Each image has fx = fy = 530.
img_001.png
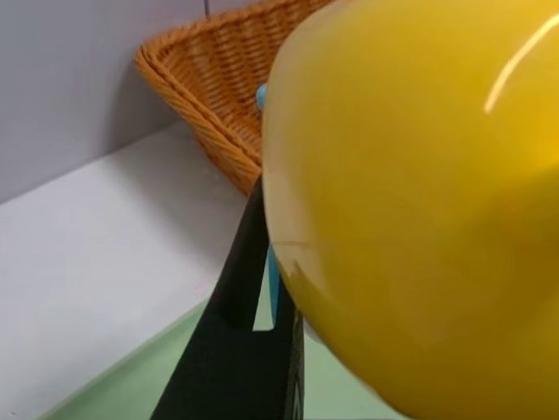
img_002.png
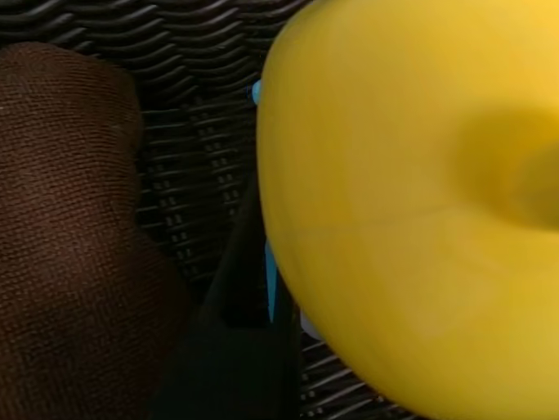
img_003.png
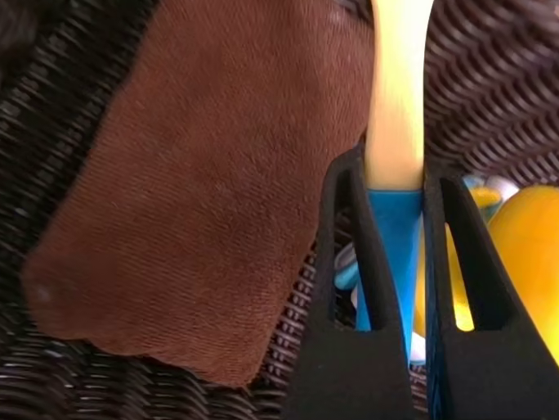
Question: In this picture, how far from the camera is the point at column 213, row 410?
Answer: 7.4 in

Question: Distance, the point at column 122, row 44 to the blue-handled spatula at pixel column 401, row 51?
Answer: 5.1 in

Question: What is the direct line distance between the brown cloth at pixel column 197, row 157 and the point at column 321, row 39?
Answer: 2.1 in

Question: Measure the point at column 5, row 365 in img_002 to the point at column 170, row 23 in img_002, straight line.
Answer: 3.8 in

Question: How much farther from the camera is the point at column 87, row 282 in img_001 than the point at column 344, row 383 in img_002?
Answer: 7.6 in

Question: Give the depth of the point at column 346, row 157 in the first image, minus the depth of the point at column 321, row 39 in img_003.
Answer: -3.9 in

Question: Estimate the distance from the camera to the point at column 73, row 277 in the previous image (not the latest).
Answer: 4.9 in

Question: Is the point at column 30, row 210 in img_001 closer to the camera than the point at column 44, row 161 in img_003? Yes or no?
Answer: no

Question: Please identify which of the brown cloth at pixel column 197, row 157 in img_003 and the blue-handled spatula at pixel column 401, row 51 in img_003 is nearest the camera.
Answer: the blue-handled spatula

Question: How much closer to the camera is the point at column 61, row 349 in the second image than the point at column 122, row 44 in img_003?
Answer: 3.5 in

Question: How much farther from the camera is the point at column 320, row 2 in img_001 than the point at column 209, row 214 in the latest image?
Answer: 12.5 in

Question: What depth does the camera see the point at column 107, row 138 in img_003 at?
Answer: 5.7 in

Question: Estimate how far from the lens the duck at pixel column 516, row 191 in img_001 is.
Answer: 2.1 in

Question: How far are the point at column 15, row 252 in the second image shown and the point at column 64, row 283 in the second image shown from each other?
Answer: 0.5 in

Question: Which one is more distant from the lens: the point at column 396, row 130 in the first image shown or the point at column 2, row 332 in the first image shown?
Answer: the point at column 2, row 332 in the first image shown

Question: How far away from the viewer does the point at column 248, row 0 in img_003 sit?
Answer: 5.9 in

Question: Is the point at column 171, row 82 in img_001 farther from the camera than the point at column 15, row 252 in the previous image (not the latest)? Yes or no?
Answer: yes

